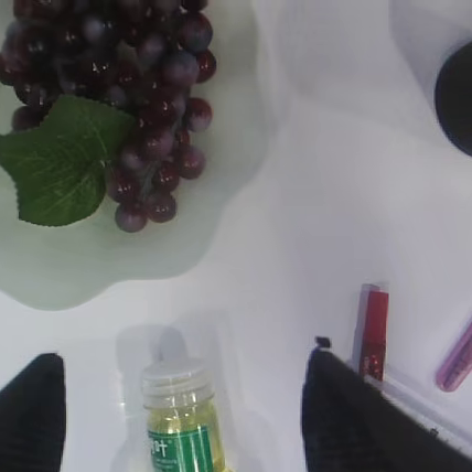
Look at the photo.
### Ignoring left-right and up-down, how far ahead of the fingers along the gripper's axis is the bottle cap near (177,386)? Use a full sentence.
Measured along the approach axis, the fingertips are short of the bottle cap near (177,386) by 15.4 cm.

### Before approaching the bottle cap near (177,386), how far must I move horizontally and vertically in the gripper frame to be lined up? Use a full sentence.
The alignment correction needed for the bottle cap near (177,386) in gripper coordinates is 0.2 cm to the left and 10.9 cm down.

